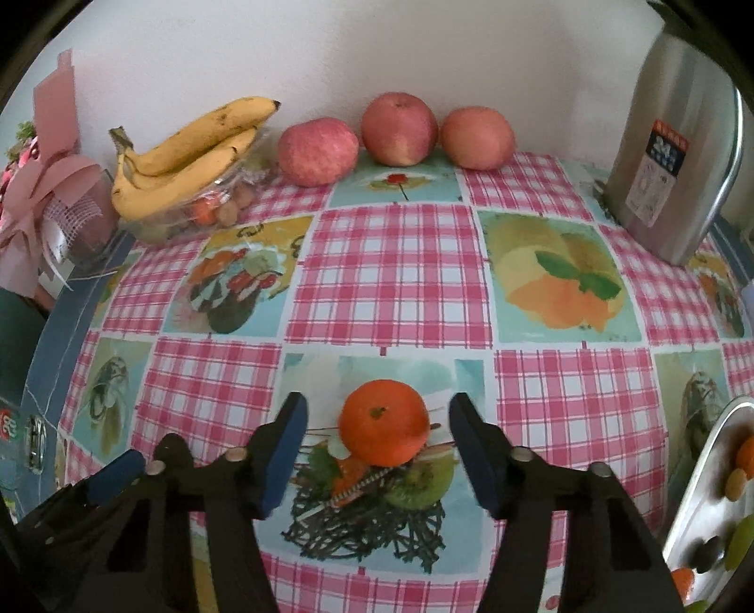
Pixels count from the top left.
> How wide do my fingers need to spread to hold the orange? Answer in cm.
~3.9 centimeters
